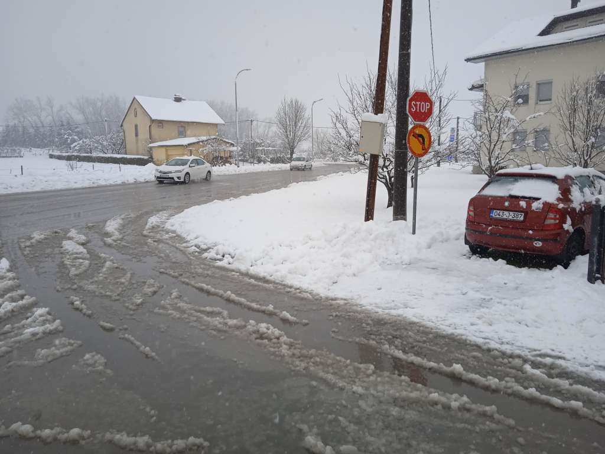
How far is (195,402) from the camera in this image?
3107 millimetres

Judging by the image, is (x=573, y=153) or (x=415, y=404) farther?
(x=573, y=153)

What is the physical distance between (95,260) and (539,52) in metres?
29.9

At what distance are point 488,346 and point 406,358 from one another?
921 mm

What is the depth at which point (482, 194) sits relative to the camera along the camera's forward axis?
7121 millimetres

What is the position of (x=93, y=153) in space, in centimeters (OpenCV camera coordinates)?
(-3423, -1206, 6650)

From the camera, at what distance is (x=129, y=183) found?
2455 cm

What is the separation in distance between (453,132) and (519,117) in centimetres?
1386

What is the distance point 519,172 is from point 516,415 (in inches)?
203

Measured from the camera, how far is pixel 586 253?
23.3 feet

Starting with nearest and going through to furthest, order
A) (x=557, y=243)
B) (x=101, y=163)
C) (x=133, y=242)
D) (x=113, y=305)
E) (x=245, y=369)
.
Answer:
(x=245, y=369)
(x=113, y=305)
(x=557, y=243)
(x=133, y=242)
(x=101, y=163)

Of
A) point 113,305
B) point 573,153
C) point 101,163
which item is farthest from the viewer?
point 101,163

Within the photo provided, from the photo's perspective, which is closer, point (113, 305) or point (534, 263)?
point (113, 305)

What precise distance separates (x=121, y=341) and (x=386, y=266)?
167 inches

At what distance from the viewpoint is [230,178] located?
95.0 feet

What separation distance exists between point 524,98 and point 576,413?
98.1 ft

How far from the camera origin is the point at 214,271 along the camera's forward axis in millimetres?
6758

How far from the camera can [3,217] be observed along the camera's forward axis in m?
11.7

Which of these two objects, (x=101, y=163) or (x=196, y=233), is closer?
(x=196, y=233)

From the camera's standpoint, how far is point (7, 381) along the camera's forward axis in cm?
338

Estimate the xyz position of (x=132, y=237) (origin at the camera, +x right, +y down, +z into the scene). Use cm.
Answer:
(-386, 25, 923)

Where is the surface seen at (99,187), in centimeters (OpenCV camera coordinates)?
(-1072, -207, 2142)

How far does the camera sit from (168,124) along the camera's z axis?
54.2 metres
